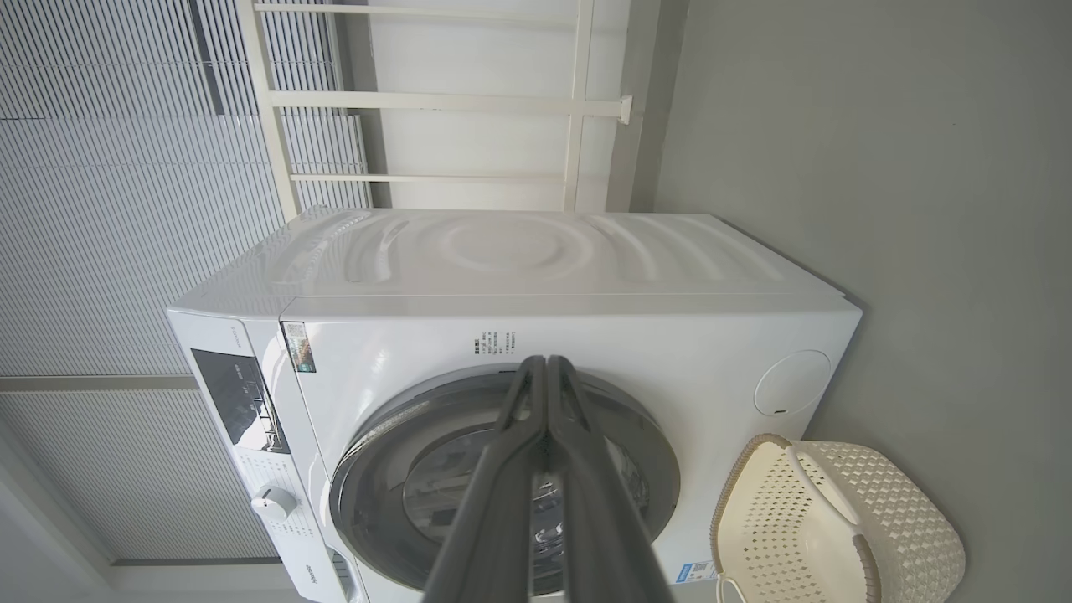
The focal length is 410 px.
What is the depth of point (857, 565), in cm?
54.7
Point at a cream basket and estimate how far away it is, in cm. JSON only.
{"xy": [832, 534], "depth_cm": 59.6}
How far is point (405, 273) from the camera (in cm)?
55.4
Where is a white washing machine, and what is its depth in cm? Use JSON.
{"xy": [363, 329], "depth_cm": 45.5}
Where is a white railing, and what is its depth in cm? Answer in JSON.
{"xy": [273, 99], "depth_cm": 108.6}
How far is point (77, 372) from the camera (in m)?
1.619
